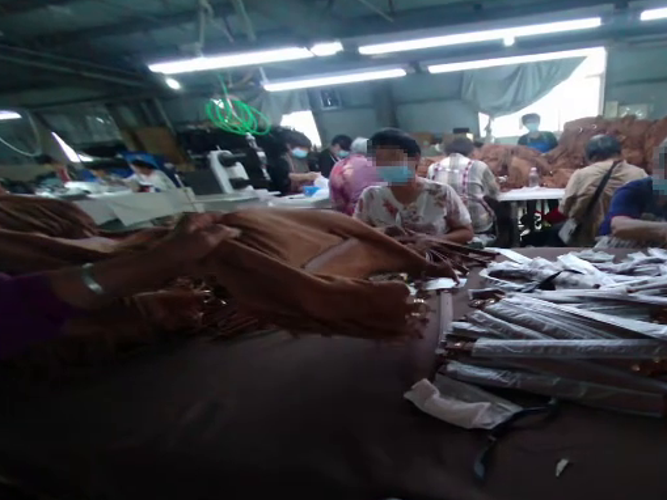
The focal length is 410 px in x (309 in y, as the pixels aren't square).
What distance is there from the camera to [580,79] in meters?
7.95

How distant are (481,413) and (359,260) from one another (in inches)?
14.57

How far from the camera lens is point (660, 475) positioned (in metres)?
0.27

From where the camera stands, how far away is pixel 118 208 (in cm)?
709.4

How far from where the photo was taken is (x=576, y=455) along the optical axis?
12.69 inches

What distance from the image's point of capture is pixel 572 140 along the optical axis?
3176mm

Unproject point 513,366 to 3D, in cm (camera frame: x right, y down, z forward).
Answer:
(23.4, 20.4, 50.0)

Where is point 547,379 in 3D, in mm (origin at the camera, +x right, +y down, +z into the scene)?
(261, 213, 449)

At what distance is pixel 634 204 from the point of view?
1314 mm

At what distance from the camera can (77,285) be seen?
0.62 metres

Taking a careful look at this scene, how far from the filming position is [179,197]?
761.8cm

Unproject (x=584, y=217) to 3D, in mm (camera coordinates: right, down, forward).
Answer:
(1347, -294, 2083)

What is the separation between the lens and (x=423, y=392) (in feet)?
1.71
